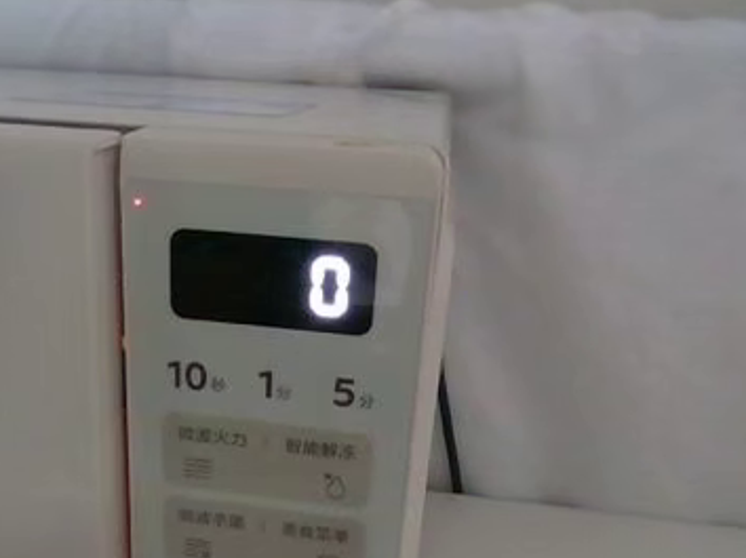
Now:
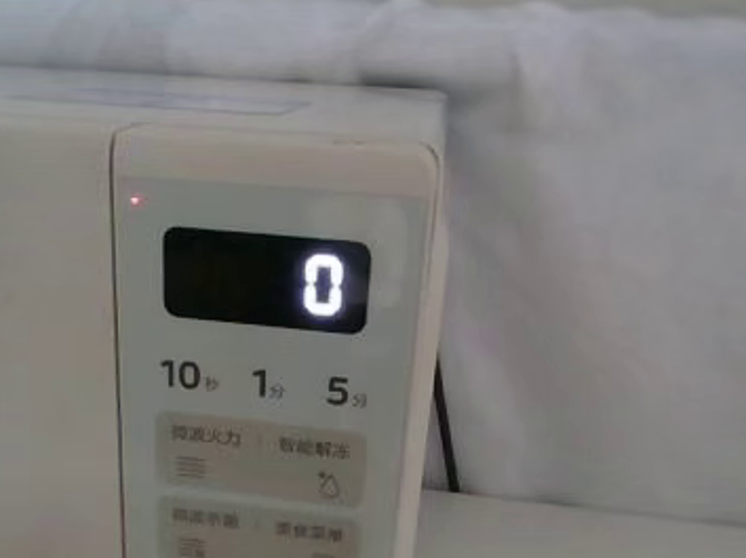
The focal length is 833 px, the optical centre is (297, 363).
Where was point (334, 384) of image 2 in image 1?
[340, 385]
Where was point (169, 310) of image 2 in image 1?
[176, 312]
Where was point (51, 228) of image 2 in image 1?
[58, 229]
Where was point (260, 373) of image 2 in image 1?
[266, 374]
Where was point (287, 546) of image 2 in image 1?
[293, 547]
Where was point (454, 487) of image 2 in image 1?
[458, 489]
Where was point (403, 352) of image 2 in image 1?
[409, 354]
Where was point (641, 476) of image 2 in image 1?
[645, 478]
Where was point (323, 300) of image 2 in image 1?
[329, 301]
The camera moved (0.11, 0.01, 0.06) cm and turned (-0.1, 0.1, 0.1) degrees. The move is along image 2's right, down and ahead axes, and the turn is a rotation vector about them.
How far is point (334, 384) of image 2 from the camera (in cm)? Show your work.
Same point in image 1: (340, 385)
Lens distortion: small
Corrected for the turn = (340, 385) rotated by (0.1, -0.1, -0.1) degrees = (339, 383)
Disparity in x = 339 - 334 = 5 px, too small to triangulate
Depth by eye: about 21.9 cm
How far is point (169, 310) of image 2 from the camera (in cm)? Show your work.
Same point in image 1: (176, 312)
Lens distortion: small
Corrected for the turn = (176, 312) rotated by (0.1, -0.1, -0.1) degrees = (174, 311)
Disparity in x = 174 - 169 = 5 px, too small to triangulate
Depth by eye: about 21.9 cm
